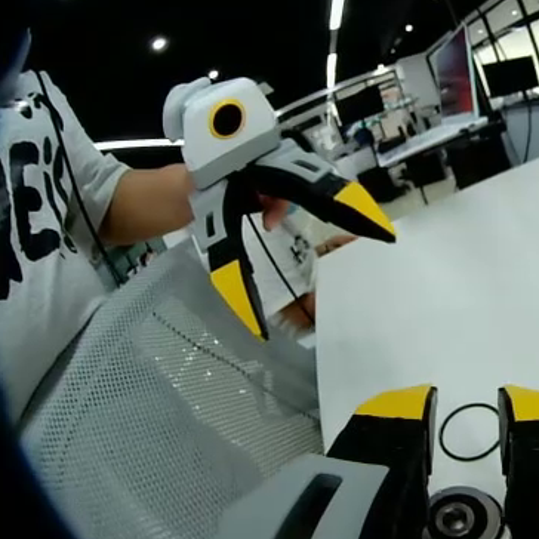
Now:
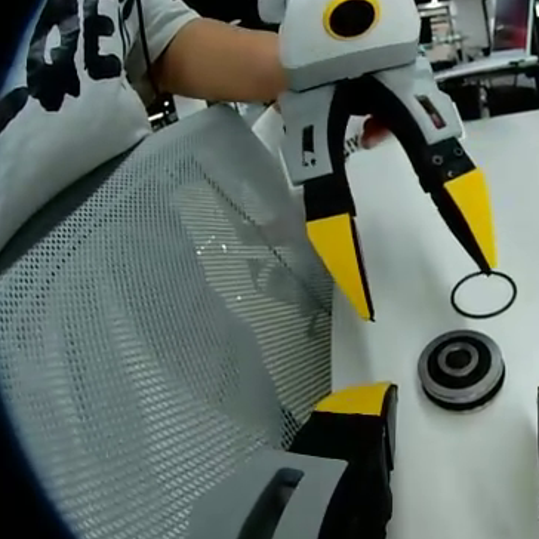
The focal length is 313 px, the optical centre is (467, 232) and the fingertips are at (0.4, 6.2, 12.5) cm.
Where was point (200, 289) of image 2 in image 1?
[198, 451]
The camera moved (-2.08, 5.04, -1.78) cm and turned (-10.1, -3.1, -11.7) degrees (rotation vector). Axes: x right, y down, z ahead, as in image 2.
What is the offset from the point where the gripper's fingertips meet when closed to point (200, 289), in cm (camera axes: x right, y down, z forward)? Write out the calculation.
Match in image 1: (198, 451)
Lens distortion: too large to triangulate
Depth ≈ 16.0 cm
Right of the camera ≈ -19.0 cm
Down from the camera ≈ 4.1 cm
Offset = (right, down, depth) - fingertips = (-19.0, 4.1, 16.0) - (0.4, 6.2, 12.5) = (-19.4, -2.1, 3.5) cm
Would the fingertips close on that exact spot? no
